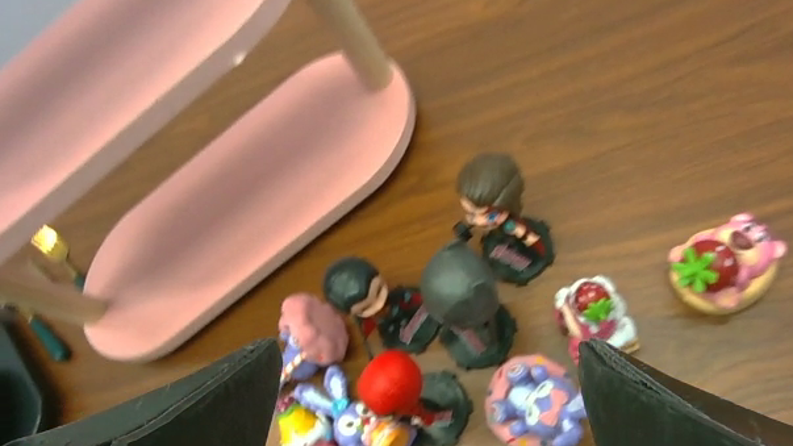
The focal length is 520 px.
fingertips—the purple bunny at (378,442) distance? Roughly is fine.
About 0.21 m straight-line.
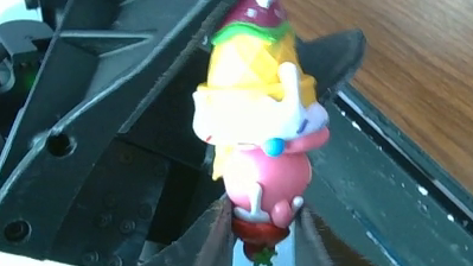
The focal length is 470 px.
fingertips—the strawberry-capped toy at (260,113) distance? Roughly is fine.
About 0.04 m straight-line.
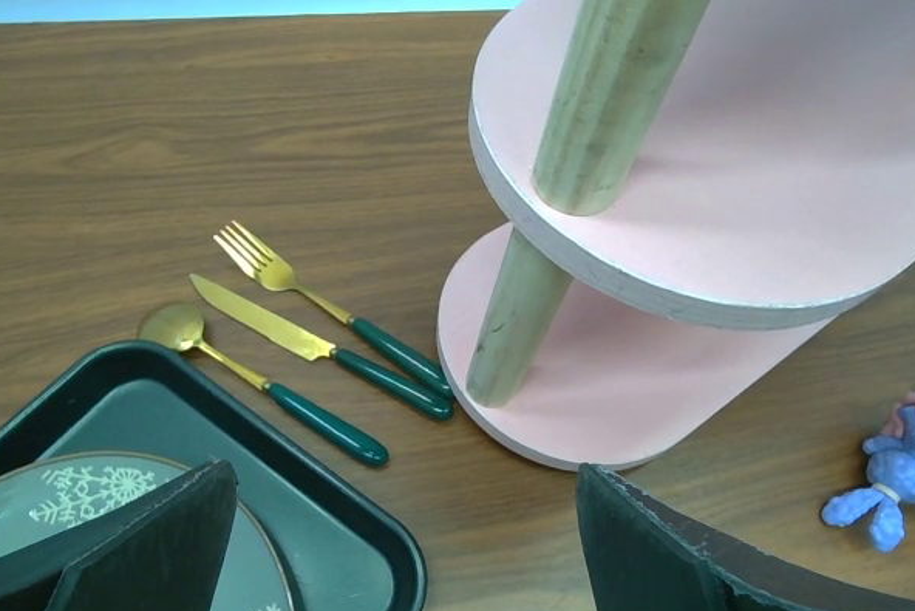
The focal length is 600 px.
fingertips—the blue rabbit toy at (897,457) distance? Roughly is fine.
About 0.35 m straight-line.
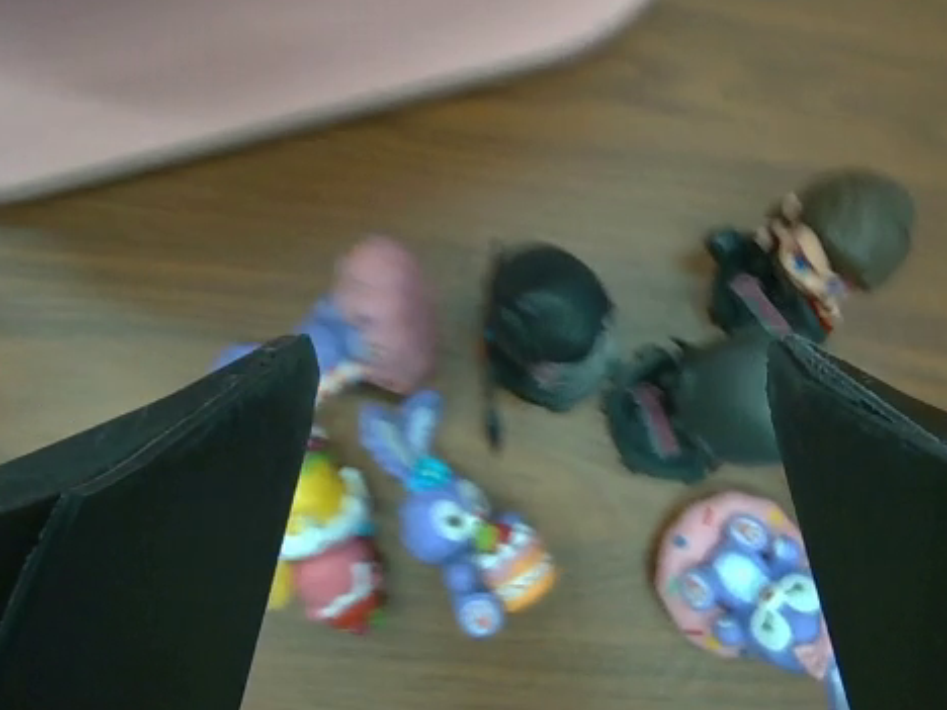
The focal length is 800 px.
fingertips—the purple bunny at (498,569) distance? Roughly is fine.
About 0.16 m straight-line.
